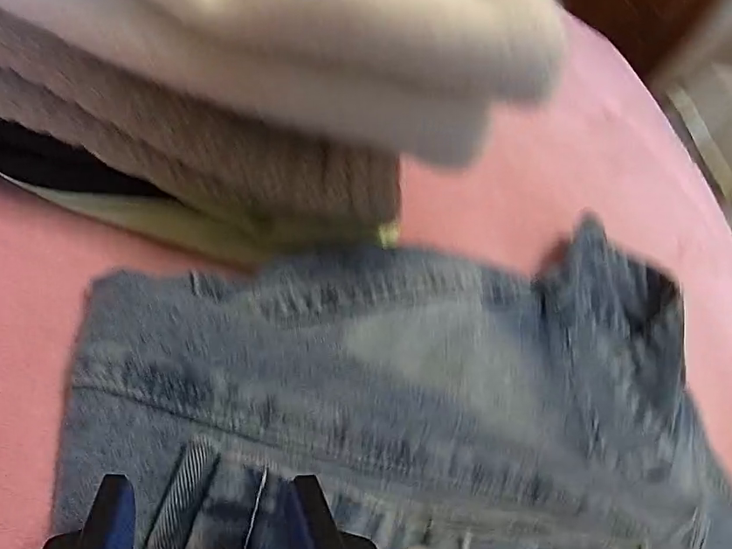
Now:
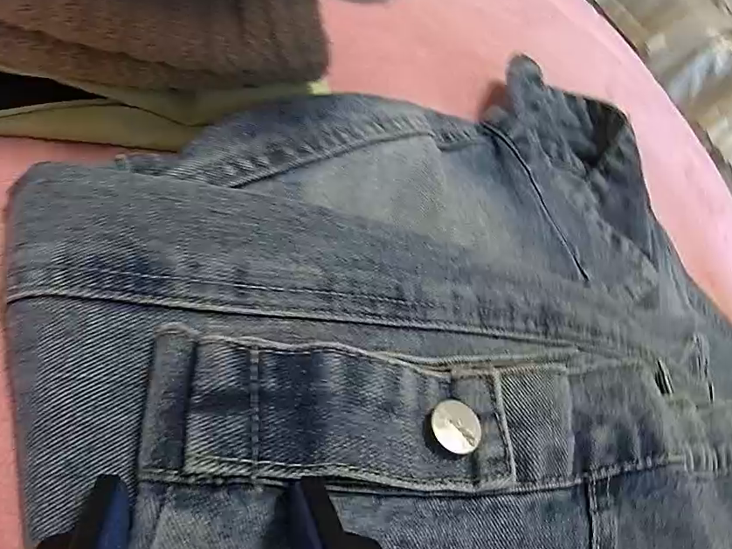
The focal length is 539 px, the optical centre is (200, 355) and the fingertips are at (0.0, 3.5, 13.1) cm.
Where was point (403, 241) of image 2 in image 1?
[420, 399]
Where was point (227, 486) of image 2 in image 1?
out of view
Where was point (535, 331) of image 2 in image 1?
[523, 498]
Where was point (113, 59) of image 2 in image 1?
[205, 179]
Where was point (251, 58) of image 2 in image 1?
[326, 204]
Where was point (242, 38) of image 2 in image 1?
[321, 185]
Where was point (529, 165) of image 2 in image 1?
[571, 329]
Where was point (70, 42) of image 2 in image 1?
[170, 156]
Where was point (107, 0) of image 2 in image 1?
[210, 129]
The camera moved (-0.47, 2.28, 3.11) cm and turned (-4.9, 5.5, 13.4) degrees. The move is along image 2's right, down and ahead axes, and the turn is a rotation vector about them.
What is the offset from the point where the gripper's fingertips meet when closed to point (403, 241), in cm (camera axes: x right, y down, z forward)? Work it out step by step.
Same point in image 1: (420, 399)
Lens distortion: too large to triangulate
Depth ≈ 17.5 cm
Right of the camera ≈ 7.1 cm
Down from the camera ≈ -3.9 cm
From the fingertips = (right, down, depth) − fingertips = (7.1, -3.9, 17.5) − (0.0, 3.5, 13.1) = (7.1, -7.4, 4.4) cm
Between the fingers? no
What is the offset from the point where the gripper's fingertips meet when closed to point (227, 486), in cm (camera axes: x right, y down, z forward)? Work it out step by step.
Same point in image 1: out of view, so can't triangulate
Depth ≈ 12.6 cm
Right of the camera = (x − centre x) × depth / focal length = (227 − 200) × 12.6 / 539 = 0.6 cm
Down from the camera = (y − centre y) × depth / focal length = (486 − 355) × 12.6 / 539 = 3.1 cm
From the fingertips = (right, down, depth) − fingertips = (0.6, 3.1, 12.6) − (0.0, 3.5, 13.1) = (0.6, -0.4, -0.5) cm
Between the fingers? yes
